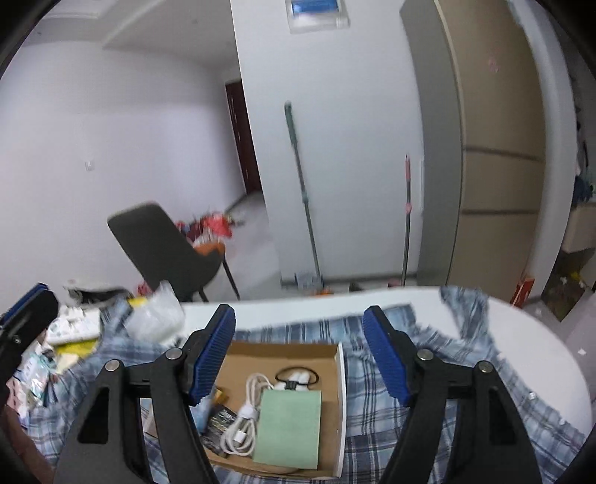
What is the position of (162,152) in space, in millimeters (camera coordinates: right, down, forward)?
(-1427, -1026, 1980)

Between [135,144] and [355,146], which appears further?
[135,144]

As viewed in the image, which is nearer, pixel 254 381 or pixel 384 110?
pixel 254 381

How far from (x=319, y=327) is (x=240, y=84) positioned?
419.3cm

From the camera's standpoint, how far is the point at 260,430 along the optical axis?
0.190m

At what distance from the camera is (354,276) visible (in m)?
1.497

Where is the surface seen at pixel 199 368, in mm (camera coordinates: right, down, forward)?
(-35, 43, 69)

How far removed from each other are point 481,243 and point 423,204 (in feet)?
1.660

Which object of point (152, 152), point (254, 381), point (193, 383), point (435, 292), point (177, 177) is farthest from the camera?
point (177, 177)

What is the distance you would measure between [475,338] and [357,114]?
1.141 metres

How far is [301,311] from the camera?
0.411 m

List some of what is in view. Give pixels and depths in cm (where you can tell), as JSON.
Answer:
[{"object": "desk", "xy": [529, 335]}, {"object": "cardboard box", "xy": [341, 410], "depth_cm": 20.9}, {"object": "plaid shirt", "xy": [376, 406], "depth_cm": 22.6}]

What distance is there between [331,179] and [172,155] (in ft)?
6.421

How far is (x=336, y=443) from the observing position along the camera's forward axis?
0.628 ft

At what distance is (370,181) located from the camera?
1186 mm

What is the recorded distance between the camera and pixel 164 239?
86.2 cm

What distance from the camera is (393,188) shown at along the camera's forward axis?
1.181 meters

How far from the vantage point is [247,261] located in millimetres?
2105
